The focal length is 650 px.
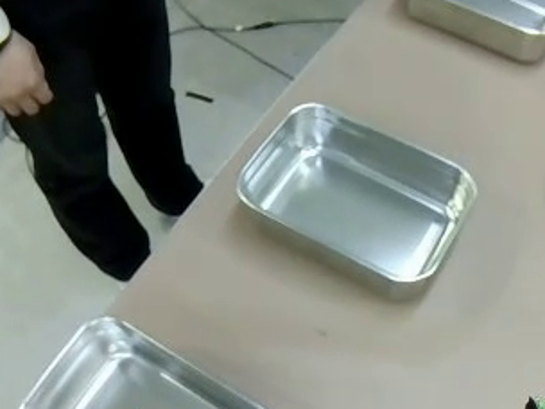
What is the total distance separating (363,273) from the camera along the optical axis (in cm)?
52.2

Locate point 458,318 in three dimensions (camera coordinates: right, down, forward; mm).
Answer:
(157, 95, 528)

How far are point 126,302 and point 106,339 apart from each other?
65mm

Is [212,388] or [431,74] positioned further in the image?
[431,74]

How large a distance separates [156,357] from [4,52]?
0.488m

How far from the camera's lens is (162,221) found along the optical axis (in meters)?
1.698

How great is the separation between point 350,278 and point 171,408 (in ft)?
0.608

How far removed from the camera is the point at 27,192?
1.778 meters

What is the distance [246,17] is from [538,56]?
60.23 inches

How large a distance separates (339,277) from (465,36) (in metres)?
0.336

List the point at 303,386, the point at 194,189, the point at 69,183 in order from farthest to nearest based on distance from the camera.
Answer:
the point at 194,189
the point at 69,183
the point at 303,386

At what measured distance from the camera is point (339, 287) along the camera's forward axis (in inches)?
21.69

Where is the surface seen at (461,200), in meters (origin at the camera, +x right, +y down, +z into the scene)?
(0.164, -0.005, 0.550)

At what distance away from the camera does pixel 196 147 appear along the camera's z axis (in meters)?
1.806

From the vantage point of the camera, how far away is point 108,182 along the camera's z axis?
4.164ft

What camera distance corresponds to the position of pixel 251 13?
2.088 m

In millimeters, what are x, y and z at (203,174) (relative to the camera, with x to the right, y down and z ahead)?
(-187, -81, 1753)

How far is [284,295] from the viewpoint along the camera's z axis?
55.0 centimetres

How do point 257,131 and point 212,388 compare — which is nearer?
point 212,388

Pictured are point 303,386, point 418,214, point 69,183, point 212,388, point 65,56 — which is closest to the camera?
point 212,388

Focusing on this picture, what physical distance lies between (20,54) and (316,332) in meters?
0.530

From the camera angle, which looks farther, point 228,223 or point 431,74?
point 431,74

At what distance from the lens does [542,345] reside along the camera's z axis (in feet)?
1.665
